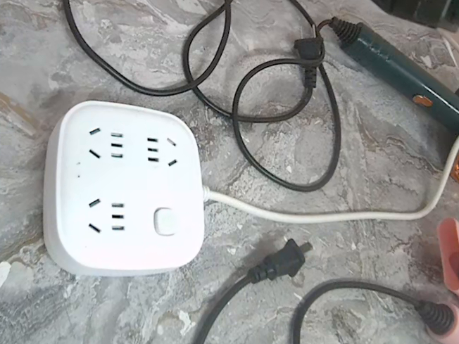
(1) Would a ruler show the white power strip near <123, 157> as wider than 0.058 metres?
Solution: yes
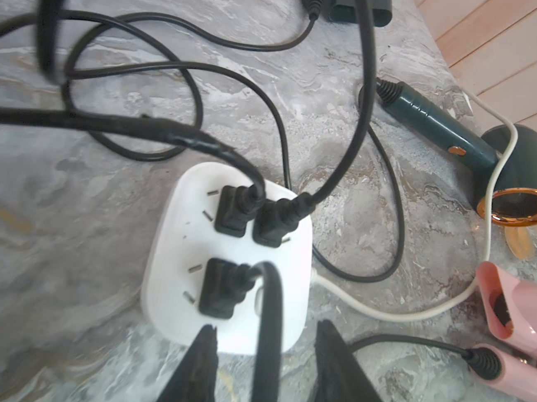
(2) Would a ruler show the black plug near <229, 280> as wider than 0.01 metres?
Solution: yes
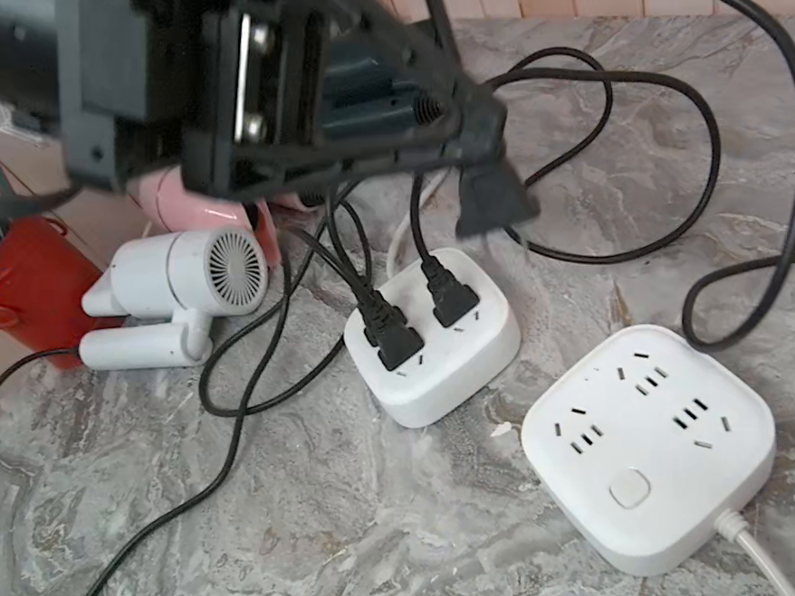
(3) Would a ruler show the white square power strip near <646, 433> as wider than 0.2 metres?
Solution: no
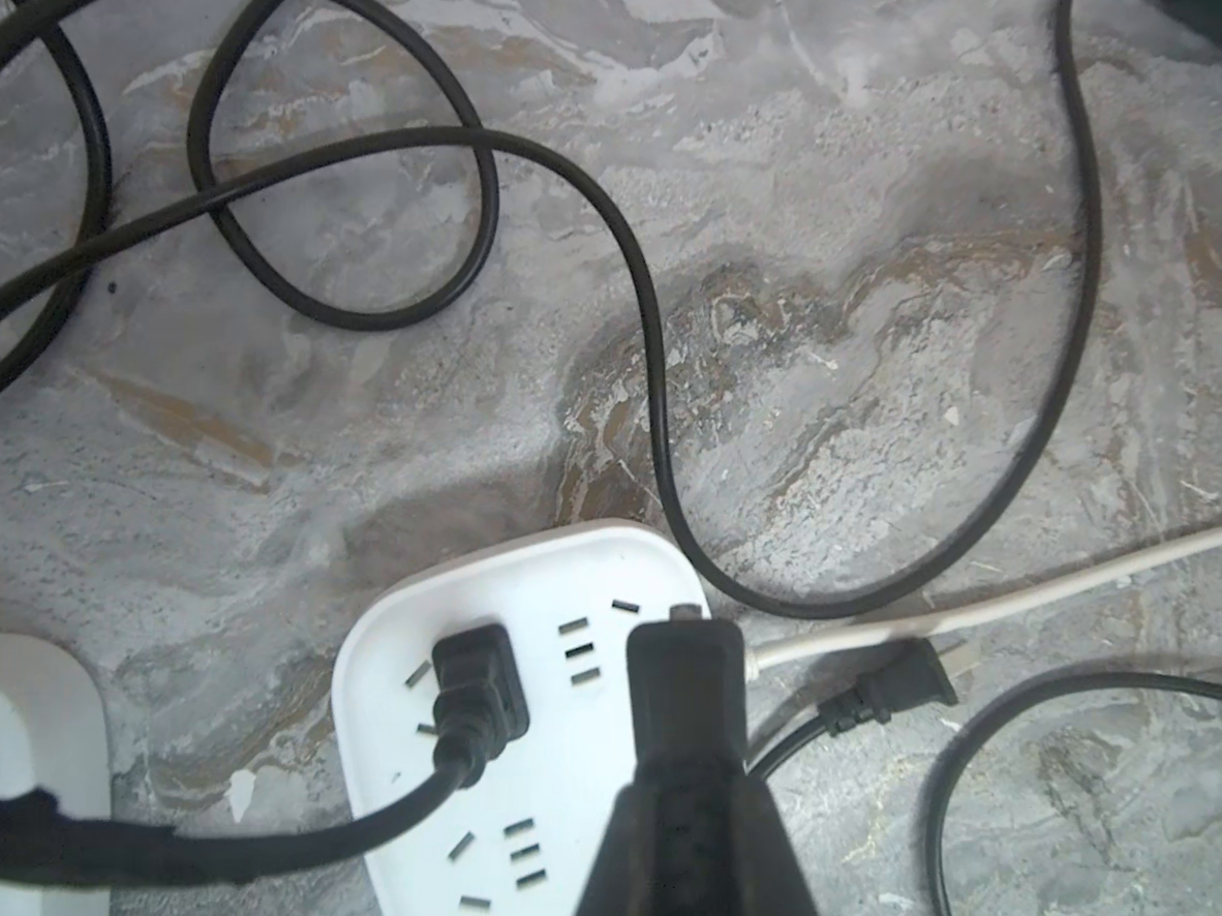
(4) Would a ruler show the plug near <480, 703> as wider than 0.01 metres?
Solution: yes
